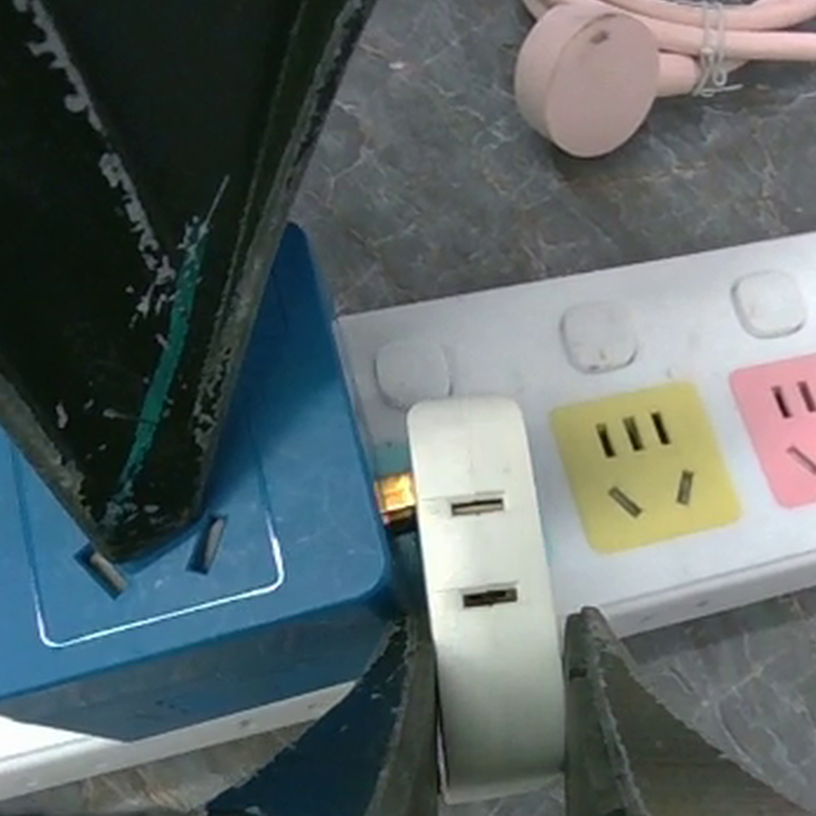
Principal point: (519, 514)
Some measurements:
Query: Give the white plug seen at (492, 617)'s coordinates in the camera frame, in inches, with axes x right, y down, z forward.
Result: (-0.1, 0.5, 5.2)
